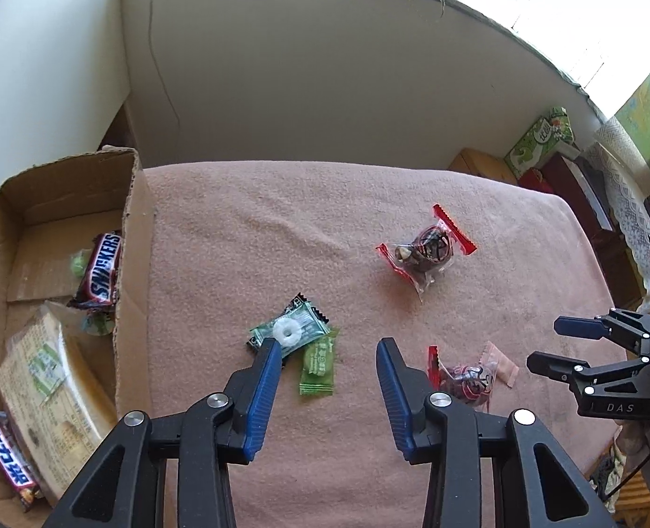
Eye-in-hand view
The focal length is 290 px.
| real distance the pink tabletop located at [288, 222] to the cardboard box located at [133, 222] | 119 millimetres |
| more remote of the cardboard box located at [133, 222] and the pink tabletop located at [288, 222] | the pink tabletop |
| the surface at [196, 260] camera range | 194 millimetres |
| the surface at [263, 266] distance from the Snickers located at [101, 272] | 114 millimetres |
